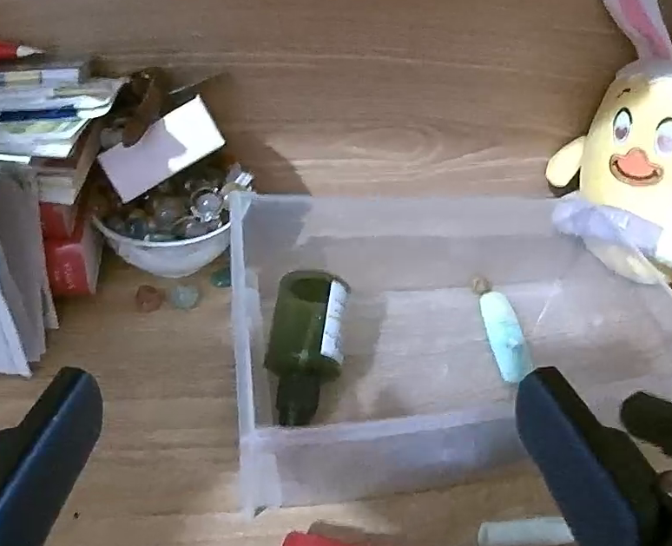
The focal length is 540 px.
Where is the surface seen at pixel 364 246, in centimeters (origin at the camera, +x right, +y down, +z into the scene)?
(1.8, -1.7, 34.1)

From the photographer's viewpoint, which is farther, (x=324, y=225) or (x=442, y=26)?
(x=442, y=26)

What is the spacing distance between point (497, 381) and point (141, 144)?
25.9cm

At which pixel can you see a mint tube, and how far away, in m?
[504, 338], 0.325 m

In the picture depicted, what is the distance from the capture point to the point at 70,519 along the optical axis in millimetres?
215

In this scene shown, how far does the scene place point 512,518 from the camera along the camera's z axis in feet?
0.808

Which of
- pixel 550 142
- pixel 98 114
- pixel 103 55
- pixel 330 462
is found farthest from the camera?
pixel 550 142

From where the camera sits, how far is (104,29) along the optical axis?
1.001ft

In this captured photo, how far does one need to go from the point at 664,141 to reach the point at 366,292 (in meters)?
0.249

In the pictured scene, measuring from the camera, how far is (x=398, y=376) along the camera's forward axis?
0.314 metres

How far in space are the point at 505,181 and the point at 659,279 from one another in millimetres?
203

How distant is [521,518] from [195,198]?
266 mm

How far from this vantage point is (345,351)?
0.326m

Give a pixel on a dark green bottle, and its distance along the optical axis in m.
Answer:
[306,333], 0.270 m

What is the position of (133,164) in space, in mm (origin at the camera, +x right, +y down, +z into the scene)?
(-120, -63, 296)

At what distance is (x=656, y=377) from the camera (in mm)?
228

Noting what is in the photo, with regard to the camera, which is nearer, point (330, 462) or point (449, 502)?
point (330, 462)

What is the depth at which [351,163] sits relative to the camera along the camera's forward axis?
0.419m

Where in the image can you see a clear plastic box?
(354, 437)

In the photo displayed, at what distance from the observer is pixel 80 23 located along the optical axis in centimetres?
29.7
